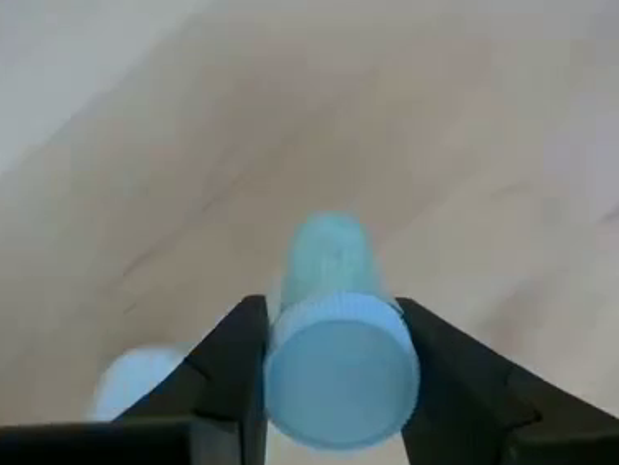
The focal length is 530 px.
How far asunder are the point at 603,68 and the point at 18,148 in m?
0.19

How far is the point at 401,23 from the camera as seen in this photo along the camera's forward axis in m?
0.16

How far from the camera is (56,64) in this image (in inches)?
5.99

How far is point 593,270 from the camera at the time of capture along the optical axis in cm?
19.7

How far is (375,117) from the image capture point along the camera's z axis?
17.0cm

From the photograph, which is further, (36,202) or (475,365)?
(36,202)

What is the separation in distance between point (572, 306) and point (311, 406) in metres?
0.15

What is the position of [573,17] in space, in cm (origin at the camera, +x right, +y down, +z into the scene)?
(8.3, -6.8, 17.1)

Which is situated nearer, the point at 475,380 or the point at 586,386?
the point at 475,380

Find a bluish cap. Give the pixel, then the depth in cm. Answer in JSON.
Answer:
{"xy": [340, 365], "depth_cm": 8.3}

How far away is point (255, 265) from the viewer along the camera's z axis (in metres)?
0.18

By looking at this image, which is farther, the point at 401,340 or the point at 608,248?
the point at 608,248

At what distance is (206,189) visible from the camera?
0.554 feet

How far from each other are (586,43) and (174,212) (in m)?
0.14

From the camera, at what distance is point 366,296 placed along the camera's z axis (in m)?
0.08

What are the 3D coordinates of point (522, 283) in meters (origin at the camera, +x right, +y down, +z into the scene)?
(0.077, 0.018, 0.195)

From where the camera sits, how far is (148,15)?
15.2 cm
